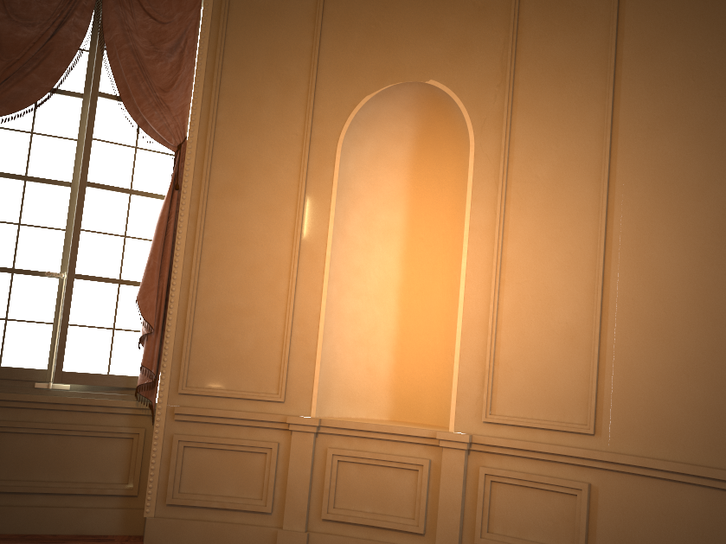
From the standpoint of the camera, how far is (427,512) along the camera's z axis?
462 cm

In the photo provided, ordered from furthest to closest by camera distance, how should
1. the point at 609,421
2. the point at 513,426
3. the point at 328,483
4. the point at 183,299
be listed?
1. the point at 183,299
2. the point at 328,483
3. the point at 513,426
4. the point at 609,421

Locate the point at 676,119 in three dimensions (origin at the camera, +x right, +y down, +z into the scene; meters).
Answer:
(1.67, -0.81, 4.01)

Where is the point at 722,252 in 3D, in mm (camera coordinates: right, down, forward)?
(1769, -99, 3677)

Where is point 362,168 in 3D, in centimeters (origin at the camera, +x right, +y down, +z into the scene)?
(0, -72, 540)

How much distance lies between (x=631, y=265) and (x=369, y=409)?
6.88 ft

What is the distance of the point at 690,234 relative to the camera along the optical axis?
151 inches

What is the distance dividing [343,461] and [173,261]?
173 cm

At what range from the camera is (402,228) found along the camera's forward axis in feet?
17.9

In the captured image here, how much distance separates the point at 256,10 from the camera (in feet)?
17.8

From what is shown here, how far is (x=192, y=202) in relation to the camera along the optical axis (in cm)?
526

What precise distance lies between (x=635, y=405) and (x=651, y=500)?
486 millimetres

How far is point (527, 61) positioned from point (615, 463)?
8.09 feet

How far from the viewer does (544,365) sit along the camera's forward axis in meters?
4.35

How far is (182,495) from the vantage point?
16.4 ft

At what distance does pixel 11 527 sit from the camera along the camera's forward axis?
16.4 feet

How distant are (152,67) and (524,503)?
3.74 m

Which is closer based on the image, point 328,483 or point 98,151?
point 328,483

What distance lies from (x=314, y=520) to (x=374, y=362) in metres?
1.12

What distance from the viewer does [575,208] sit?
14.4 feet

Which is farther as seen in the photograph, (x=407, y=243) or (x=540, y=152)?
(x=407, y=243)

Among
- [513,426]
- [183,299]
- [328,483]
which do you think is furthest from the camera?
[183,299]

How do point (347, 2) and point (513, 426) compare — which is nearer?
point (513, 426)
